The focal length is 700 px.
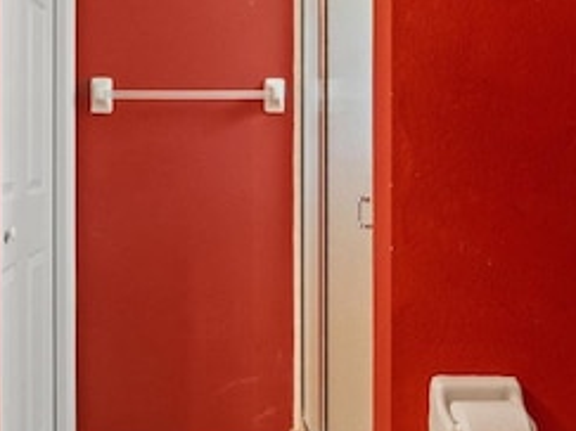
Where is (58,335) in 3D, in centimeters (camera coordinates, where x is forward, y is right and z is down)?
(234, -80, 41)

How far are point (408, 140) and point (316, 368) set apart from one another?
1.22 metres

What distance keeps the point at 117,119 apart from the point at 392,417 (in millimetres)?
1615

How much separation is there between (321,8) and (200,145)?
0.69 m

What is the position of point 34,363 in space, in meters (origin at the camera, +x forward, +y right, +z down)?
(2.11, -0.79, 0.46)

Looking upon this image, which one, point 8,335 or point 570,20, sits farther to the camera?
point 8,335

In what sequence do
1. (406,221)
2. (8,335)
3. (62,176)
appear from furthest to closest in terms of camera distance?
(62,176)
(8,335)
(406,221)

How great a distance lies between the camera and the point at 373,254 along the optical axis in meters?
1.33

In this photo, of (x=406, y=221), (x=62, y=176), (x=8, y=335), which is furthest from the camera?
(x=62, y=176)

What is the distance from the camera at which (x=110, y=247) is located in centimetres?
245

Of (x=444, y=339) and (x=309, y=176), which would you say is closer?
(x=444, y=339)

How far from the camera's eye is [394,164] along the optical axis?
119 centimetres

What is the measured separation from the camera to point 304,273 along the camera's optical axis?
2.44m

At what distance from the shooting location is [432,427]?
46.8 inches

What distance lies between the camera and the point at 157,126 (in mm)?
2457

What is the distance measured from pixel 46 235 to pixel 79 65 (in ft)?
2.07

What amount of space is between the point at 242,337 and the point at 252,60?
1.01m

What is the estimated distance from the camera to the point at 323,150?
2.05m

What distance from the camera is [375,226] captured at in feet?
4.20

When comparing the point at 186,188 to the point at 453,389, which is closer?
the point at 453,389

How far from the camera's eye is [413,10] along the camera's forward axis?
118 centimetres

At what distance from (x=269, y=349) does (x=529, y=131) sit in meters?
1.56

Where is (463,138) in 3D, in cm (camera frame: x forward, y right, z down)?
(120, 29, -13)
